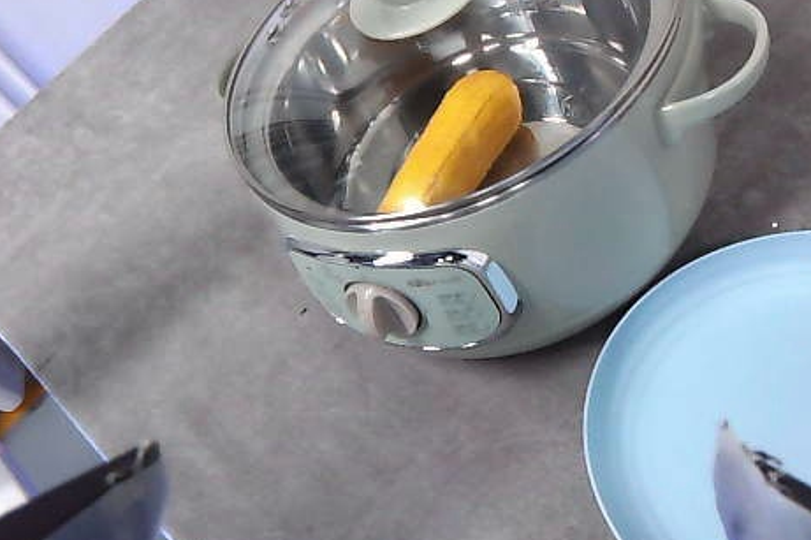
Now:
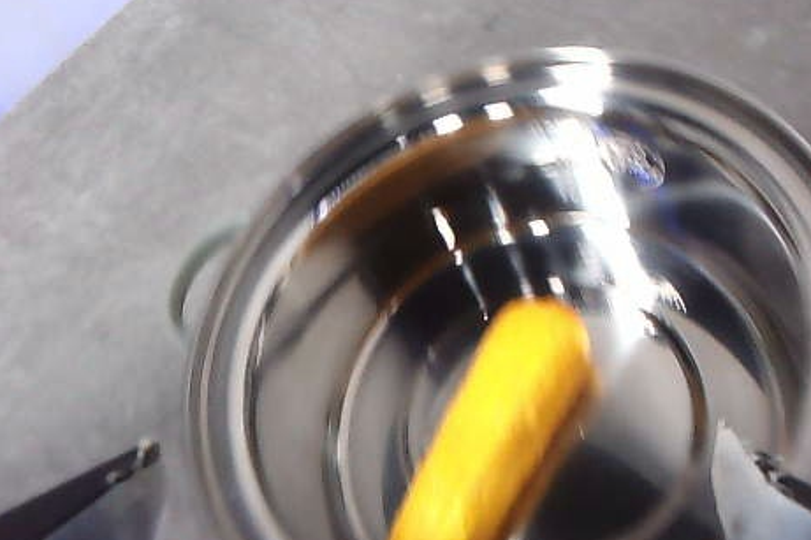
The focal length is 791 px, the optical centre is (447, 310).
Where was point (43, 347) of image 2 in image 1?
[122, 196]
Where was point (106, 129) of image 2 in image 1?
[169, 47]
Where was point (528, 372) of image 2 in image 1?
[472, 107]
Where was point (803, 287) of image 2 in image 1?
[644, 3]
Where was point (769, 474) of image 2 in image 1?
on the gripper
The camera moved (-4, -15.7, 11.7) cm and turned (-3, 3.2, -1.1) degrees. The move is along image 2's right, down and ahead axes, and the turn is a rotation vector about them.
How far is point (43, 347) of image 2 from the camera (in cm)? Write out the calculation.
Same point in image 1: (122, 196)
Lens distortion: small
With the camera's turn undone = (122, 196) rotated by (3, -3.2, 1.1) degrees = (68, 143)
Disparity in y = 143 − 347 = -204 px
Pixels from centre = 143 − 310 = -167 px
Depth = (focal length × move down − pixels from centre × move ahead) ÷ disparity = (791 × (-15.7) − (-167) × 11.7) ÷ (-204) = (-12418.7 − (-1953.9)) ÷ (-204) = -10464.8 ÷ (-204) = 51.3 cm
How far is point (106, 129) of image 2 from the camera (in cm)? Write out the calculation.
Same point in image 1: (169, 47)
Lens distortion: small
With the camera's turn undone = (169, 47) rotated by (3, -3.2, 1.1) degrees = (118, -12)
Disparity in y = -12 − 129 = -141 px
Pixels from centre = -12 − 310 = -322 px
Depth = (focal length × move down − pixels from centre × move ahead) ÷ disparity = (791 × (-15.7) − (-322) × 11.7) ÷ (-141) = (-12418.7 − (-3767.4)) ÷ (-141) = -8651.3 ÷ (-141) = 61.4 cm
